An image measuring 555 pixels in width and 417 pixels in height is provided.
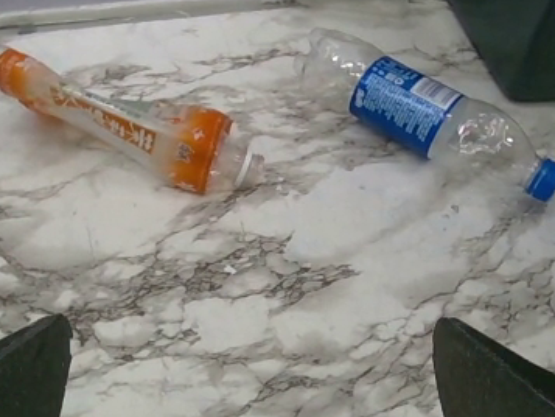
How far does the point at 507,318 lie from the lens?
1.371 ft

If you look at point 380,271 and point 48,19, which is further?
point 48,19

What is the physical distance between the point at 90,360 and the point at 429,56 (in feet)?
1.392

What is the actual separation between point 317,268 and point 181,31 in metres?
0.299

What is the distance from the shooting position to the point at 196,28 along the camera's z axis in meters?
0.608

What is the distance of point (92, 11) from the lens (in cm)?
62.0

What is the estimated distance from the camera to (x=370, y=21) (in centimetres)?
63.6

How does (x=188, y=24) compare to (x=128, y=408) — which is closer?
(x=128, y=408)

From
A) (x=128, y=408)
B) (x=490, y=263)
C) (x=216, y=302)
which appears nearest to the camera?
(x=128, y=408)

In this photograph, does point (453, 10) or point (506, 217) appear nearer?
point (506, 217)

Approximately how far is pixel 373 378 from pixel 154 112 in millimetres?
250

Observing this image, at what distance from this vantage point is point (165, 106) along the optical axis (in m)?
0.480

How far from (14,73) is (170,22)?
21.0 centimetres

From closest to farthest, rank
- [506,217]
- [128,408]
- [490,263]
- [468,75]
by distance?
[128,408] < [490,263] < [506,217] < [468,75]

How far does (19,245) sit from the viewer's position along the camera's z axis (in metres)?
0.431

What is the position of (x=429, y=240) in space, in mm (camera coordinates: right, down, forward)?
(114, 24, 457)

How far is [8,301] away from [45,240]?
0.053m

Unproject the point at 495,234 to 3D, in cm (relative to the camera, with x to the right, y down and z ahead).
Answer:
(16.6, 2.0, 46.5)

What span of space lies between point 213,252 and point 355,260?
0.335 feet

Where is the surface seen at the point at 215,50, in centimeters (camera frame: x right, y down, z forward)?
(-5.9, -14.8, 58.7)

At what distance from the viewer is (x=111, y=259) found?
16.84 inches

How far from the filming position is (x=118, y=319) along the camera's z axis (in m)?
0.398

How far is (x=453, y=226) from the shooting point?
0.467m
